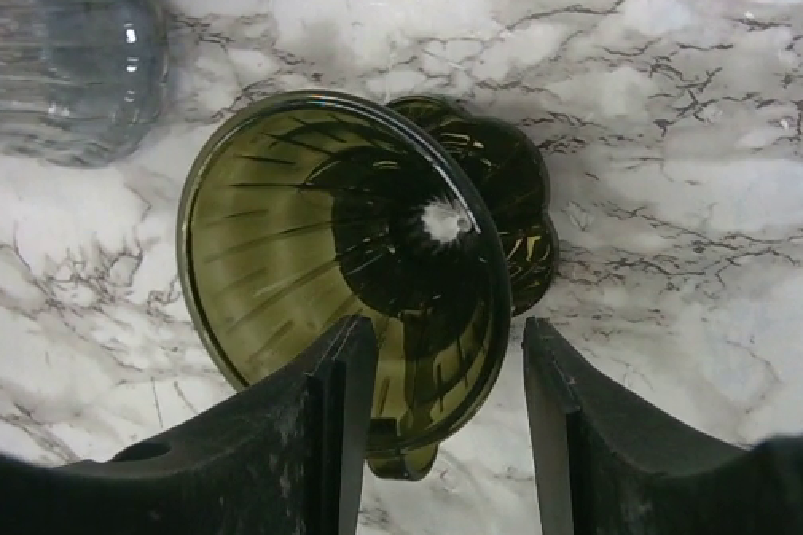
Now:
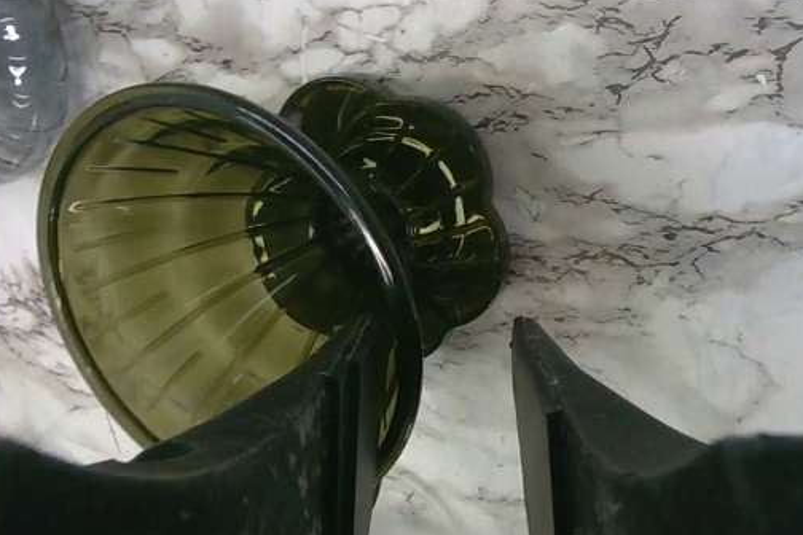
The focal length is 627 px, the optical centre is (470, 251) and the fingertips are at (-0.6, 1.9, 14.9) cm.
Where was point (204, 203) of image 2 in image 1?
[306, 194]
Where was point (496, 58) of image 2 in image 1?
[561, 90]
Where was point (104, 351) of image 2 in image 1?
[214, 317]
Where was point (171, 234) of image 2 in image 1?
[275, 220]
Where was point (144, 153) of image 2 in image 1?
[276, 148]
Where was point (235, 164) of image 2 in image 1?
[342, 162]
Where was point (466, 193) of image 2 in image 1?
[521, 204]
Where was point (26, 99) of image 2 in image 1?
[133, 95]
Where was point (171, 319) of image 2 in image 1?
[268, 292]
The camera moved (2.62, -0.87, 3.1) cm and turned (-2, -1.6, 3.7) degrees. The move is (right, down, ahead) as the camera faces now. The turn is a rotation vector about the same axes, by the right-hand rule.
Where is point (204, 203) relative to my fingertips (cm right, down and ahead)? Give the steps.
In image 1: (306, 194)
Lens distortion: small
With the camera's turn undone = (306, 194) rotated by (2, 1.6, -3.7) degrees = (320, 182)
Parallax in x = 320 − 204 = 116 px
Pixels from centre = 320 − 470 = -150 px
Depth = (focal length × move right − pixels from centre × move ahead) ÷ parallax = (627 × 2.62 − (-150) × 3.1) ÷ 116 = (1642.74 − (-465)) ÷ 116 = 2107.74 ÷ 116 = 18.2 cm
Right of the camera = (x − centre x) × depth ÷ focal length = (204 − 470) × 18.2 ÷ 627 = -7.7 cm
Down from the camera = (y − centre y) × depth ÷ focal length = (203 − 251) × 18.2 ÷ 627 = -1.4 cm
Offset = (right, down, depth) − fingertips = (-7.7, -1.4, 18.2) − (-0.6, 1.9, 14.9) = (-7.1, -3.3, 3.3) cm
Between the fingers? no
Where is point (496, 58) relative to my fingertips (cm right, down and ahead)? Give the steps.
In image 1: (561, 90)
Lens distortion: small
With the camera's turn undone = (561, 90) rotated by (2, 1.6, -3.7) degrees = (568, 60)
Parallax in x = 568 − 496 = 72 px
Pixels from centre = 568 − 470 = 98 px
Depth = (focal length × move right − pixels from centre × move ahead) ÷ parallax = (627 × 2.62 − 98 × 3.1) ÷ 72 = (1642.74 − 303.8) ÷ 72 = 1338.94 ÷ 72 = 18.6 cm
Right of the camera = (x − centre x) × depth ÷ focal length = (496 − 470) × 18.6 ÷ 627 = 0.8 cm
Down from the camera = (y − centre y) × depth ÷ focal length = (58 − 251) × 18.6 ÷ 627 = -5.7 cm
Offset = (right, down, depth) − fingertips = (0.8, -5.7, 18.6) − (-0.6, 1.9, 14.9) = (1.4, -7.6, 3.7) cm
Between the fingers? no
